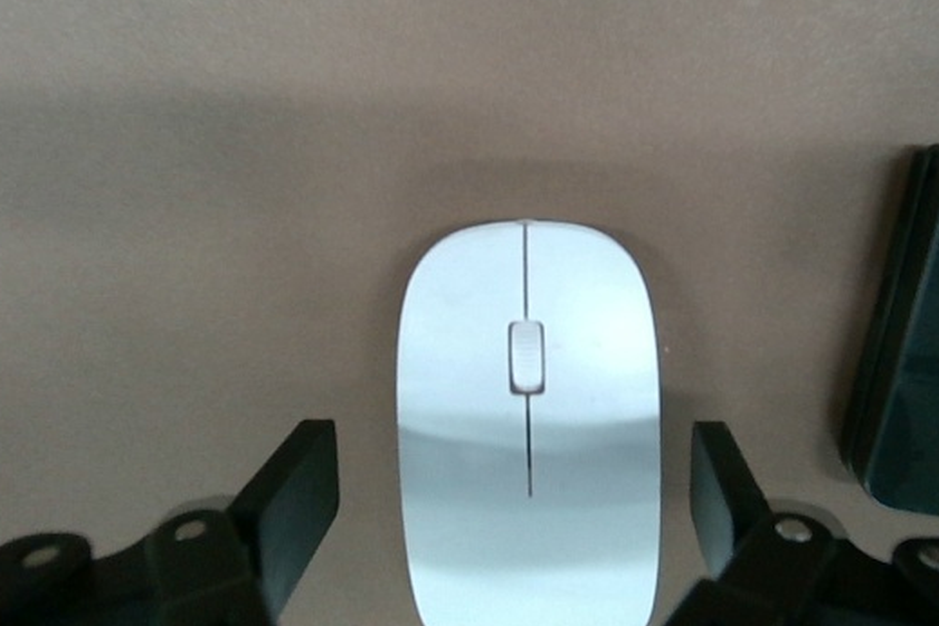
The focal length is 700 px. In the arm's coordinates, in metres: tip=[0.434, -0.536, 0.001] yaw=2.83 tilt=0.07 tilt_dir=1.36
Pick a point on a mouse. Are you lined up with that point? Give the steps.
Mouse: at (529, 429)
Where the gripper would land: (513, 475)
Error right in the image ~ 0.005 m
Error up in the image ~ 0.018 m
Image right, in the arm's axes = (cos(yaw), sin(yaw)) = (cos(2.83), sin(2.83)) = (-0.952, 0.307)
Image up, in the arm's axes = (-sin(yaw), cos(yaw)) = (-0.307, -0.952)
Move = error right * image right + error up * image up = 0.005 * (-0.952, 0.307) + 0.018 * (-0.307, -0.952) = (-0.010, -0.016) m
New position = tip + move = (0.434, -0.536) + (-0.010, -0.016) = (0.424, -0.552) m
Distance to move = sqrt((-0.010)**2 + (-0.016)**2) = 0.019 m
Lined up (within 0.02 m)? 0.019 < 0.02, so yes
